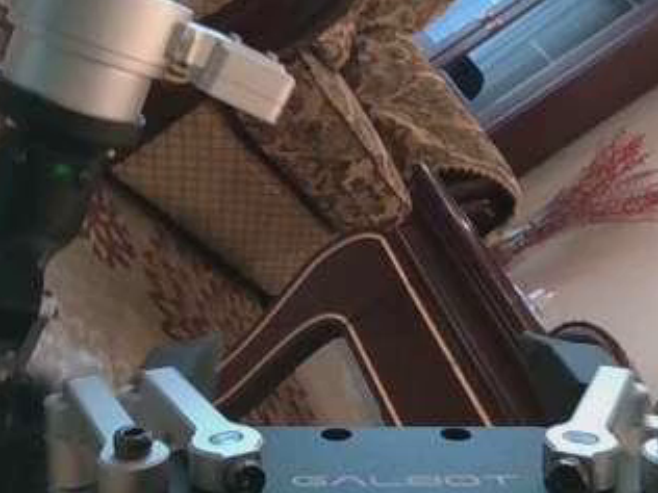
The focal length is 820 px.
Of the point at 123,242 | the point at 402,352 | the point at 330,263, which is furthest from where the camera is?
the point at 123,242

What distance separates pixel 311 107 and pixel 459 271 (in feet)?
1.732

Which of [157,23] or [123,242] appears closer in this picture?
[157,23]

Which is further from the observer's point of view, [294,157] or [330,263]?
[294,157]

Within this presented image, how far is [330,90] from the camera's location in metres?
1.428

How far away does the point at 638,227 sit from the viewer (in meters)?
3.175

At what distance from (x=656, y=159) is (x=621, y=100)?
0.959ft

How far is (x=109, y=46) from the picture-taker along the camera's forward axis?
32.4 cm

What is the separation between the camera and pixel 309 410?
1.815 m

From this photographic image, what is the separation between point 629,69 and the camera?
324.4 centimetres

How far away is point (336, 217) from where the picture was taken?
5.523 feet

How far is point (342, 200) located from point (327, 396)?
23.83 inches

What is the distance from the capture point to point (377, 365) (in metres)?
1.013

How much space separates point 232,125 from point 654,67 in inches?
96.32

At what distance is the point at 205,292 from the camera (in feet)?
5.439

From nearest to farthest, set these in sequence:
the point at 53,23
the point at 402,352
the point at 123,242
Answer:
the point at 53,23 → the point at 402,352 → the point at 123,242

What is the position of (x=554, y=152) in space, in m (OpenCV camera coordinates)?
(0.966, -0.405, 3.462)

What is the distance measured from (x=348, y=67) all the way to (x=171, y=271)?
2.591 feet

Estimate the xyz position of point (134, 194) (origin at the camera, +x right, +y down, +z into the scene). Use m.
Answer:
(-0.384, -0.105, 1.608)

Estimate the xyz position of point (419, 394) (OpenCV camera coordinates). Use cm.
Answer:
(10.6, 17.1, 97.3)

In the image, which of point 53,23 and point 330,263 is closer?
point 53,23

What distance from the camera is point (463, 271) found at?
998 mm

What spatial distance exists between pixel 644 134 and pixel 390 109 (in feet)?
5.908
